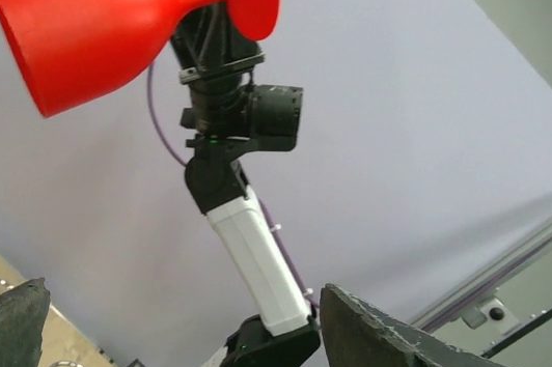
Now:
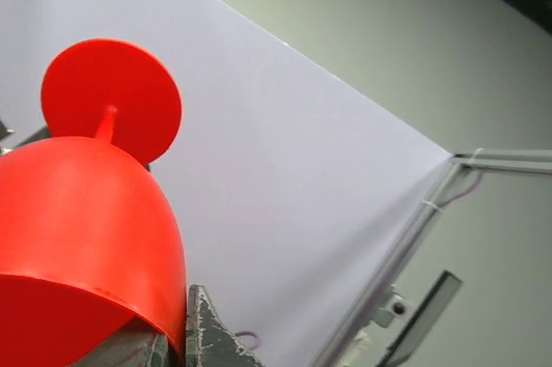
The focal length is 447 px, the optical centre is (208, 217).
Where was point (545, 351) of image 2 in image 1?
out of view
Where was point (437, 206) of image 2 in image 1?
out of view
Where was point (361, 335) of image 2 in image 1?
[446, 329]
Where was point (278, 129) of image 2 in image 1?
[426, 90]
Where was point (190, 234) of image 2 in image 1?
[296, 181]
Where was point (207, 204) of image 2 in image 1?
[323, 154]
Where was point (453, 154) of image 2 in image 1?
out of view
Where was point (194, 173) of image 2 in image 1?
[319, 118]
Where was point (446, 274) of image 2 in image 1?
out of view
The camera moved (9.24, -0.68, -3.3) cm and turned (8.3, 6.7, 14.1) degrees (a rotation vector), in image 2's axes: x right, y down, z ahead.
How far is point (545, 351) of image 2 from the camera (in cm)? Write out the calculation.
Same point in image 1: out of view, so can't triangulate
Depth ≈ 234.3 cm
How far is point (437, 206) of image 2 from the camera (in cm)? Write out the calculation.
Same point in image 1: out of view, so can't triangulate
Depth ≈ 81.2 cm
